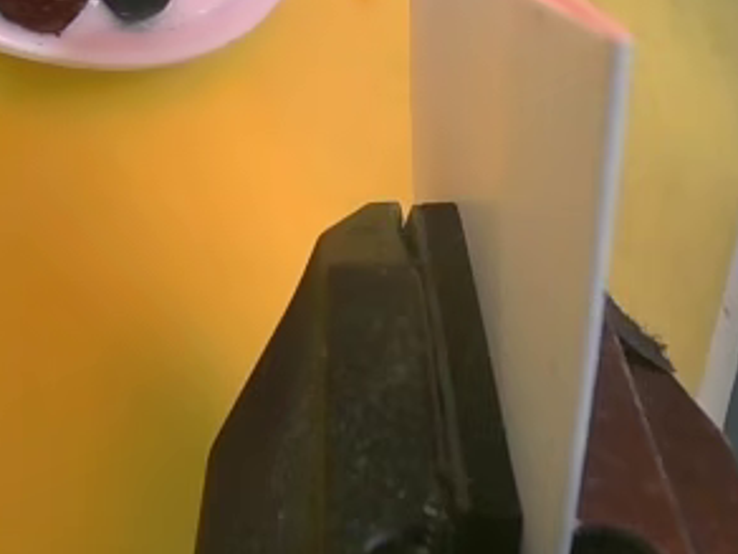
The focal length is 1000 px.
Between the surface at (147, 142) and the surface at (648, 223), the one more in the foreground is the surface at (147, 142).
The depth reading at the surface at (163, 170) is 0.162 metres.
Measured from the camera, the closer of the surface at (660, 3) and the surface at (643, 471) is the surface at (643, 471).
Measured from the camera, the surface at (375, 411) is 0.064 metres away.
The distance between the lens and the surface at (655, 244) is 0.265 metres.
